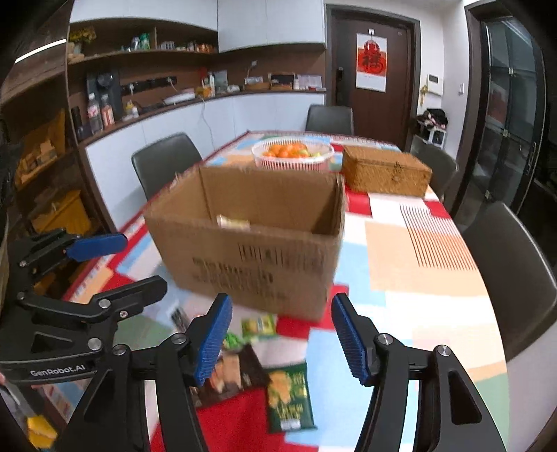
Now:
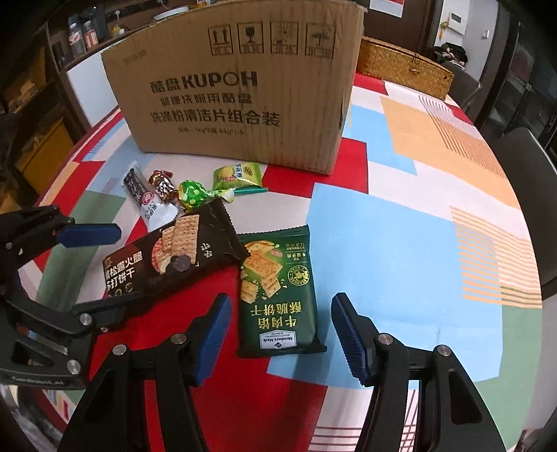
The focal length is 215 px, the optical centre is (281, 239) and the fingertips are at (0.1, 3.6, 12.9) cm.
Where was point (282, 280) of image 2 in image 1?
[291, 394]
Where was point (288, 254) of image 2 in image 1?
[294, 379]
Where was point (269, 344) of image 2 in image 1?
[286, 426]
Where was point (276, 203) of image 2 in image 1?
[285, 344]
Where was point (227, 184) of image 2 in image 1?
[253, 333]
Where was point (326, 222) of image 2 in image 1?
[317, 356]
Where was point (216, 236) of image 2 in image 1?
[251, 370]
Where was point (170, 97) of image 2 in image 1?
[209, 271]
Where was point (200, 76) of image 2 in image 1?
[232, 267]
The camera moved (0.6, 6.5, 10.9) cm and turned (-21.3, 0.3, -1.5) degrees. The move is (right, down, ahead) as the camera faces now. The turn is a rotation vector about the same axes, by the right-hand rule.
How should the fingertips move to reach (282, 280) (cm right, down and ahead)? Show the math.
In image 1: (291, 394)
Lens distortion: too large to triangulate
Depth by eye: about 13.1 cm
Right of the camera = (x - centre x) * depth / focal length = (282 - 281) * 13.1 / 215 = 0.1 cm
Down from the camera = (y - centre y) * depth / focal length = (280 - 239) * 13.1 / 215 = 2.5 cm
Offset = (right, down, depth) - fingertips = (0.1, 2.5, 13.1) - (0.1, 3.6, 12.9) = (0.0, -1.1, 0.2) cm
Between the fingers? maybe
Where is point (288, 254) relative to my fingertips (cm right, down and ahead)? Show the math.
In image 1: (294, 379)
Lens distortion: too large to triangulate
Depth by eye: about 14.1 cm
Right of the camera = (x - centre x) * depth / focal length = (288 - 281) * 14.1 / 215 = 0.5 cm
Down from the camera = (y - centre y) * depth / focal length = (254 - 239) * 14.1 / 215 = 1.0 cm
Offset = (right, down, depth) - fingertips = (0.5, 1.0, 14.1) - (0.1, 3.6, 12.9) = (0.4, -2.6, 1.2) cm
Between the fingers? no
